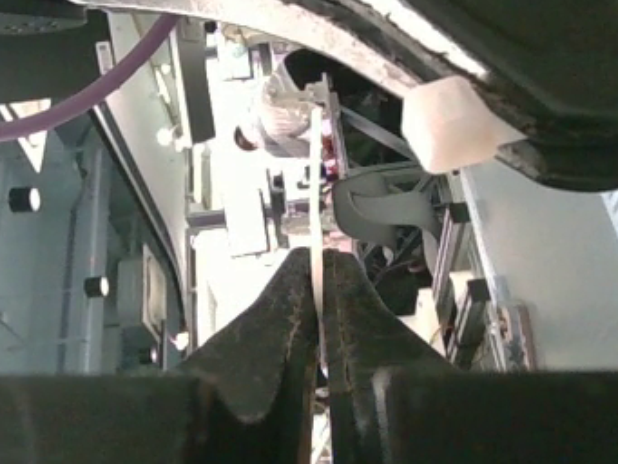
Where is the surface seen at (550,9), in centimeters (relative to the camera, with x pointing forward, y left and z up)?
(7.4, -2.6, 2.4)

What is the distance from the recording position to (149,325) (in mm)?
4843

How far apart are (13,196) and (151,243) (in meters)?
1.147

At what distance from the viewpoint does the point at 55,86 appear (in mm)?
1030

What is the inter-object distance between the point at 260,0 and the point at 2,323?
4.196m

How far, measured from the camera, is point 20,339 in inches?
157.61

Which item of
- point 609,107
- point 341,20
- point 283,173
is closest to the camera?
point 609,107

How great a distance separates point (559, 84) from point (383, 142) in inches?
139.49

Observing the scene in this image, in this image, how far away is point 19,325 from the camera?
4.018 meters

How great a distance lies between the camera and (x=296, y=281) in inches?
4.63

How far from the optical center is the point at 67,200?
445.3 cm

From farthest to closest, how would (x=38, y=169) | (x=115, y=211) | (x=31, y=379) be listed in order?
(x=115, y=211) > (x=38, y=169) > (x=31, y=379)

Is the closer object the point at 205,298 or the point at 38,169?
the point at 205,298

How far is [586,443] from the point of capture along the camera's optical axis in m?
0.032

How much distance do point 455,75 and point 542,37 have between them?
10 mm

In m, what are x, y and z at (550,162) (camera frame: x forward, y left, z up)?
(0.072, -0.025, 0.007)

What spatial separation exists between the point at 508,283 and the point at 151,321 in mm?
4320

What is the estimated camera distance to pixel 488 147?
7.7cm

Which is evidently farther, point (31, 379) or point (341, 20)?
point (341, 20)

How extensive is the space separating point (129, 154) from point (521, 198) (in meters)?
4.706

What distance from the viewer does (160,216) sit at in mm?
5126

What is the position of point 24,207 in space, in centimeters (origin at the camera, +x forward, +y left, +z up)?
(412.1, 163.5, 14.6)

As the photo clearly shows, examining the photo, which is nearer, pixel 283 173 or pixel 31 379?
pixel 31 379
